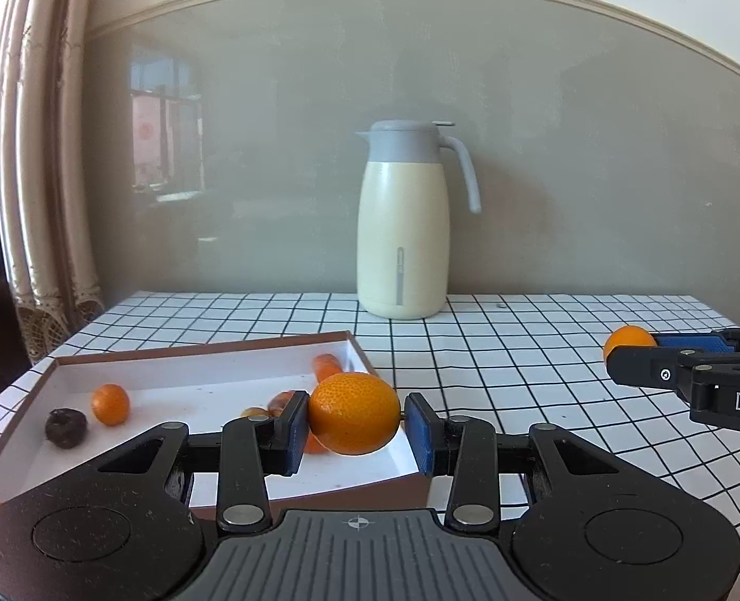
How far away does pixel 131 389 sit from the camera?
351mm

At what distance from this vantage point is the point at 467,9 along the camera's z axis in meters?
0.51

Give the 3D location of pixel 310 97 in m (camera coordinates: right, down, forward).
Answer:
(-0.094, -0.329, 0.571)

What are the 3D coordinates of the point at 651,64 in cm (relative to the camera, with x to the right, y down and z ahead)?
(55.1, -46.2, 51.0)

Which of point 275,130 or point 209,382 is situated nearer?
point 209,382

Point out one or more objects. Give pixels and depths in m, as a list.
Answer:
- big orange (354, 413): 0.130 m
- flat brown box (202, 350): 0.369 m
- tall cream jug (404, 228): 0.503 m
- table (517, 354): 0.452 m
- dark round fruit (66, 428): 0.254 m
- small orange fruit (110, 404): 0.289 m

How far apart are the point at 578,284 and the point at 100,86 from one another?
99.9 centimetres

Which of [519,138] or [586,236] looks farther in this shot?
[586,236]

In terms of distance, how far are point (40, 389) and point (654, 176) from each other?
3.225 ft

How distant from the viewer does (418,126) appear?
1.546 ft

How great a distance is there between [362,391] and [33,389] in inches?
13.58

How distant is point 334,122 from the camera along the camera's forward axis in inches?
23.05

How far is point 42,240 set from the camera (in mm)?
511

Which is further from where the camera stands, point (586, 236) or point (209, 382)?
point (586, 236)

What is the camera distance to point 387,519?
0.198 feet

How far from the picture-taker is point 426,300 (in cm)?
54.2

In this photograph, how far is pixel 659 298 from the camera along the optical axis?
0.63m
